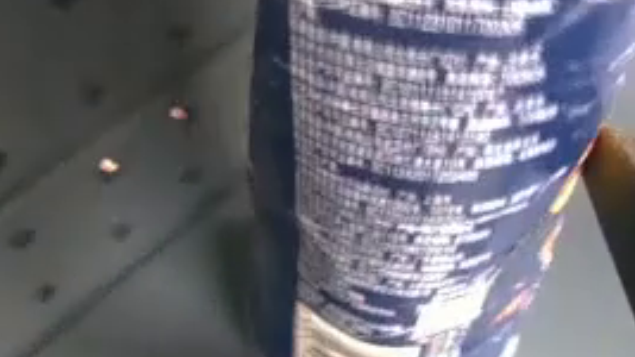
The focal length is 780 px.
<question>Looking at this photo, is the back can at (455, 67) or pixel (533, 239) farther from where the picture was taken?</question>
<answer>Pixel (533, 239).</answer>
<question>Using depth, how far is pixel (533, 239) from the back can at (455, 67)? Measure in millimeters.</question>
<answer>44 millimetres.</answer>
<question>So how far away from us is pixel (153, 329) in this picture? Measure in millimeters.</question>
<answer>193 millimetres.</answer>
<question>What is the depth value of pixel (522, 186)? Measure in millimeters.</question>
<answer>124 millimetres.</answer>
<question>Give me the difference in range between pixel (227, 115) and pixel (139, 103), the first being farther. Measure in millimeters.</question>
<answer>31 millimetres.</answer>
<question>What's the depth of pixel (277, 91) in this frame? Measure in millimeters.</question>
<answer>124 millimetres.</answer>
<question>Tell me the distance from the camera to pixel (562, 96). Measure in millimeters.</question>
<answer>114 millimetres.</answer>
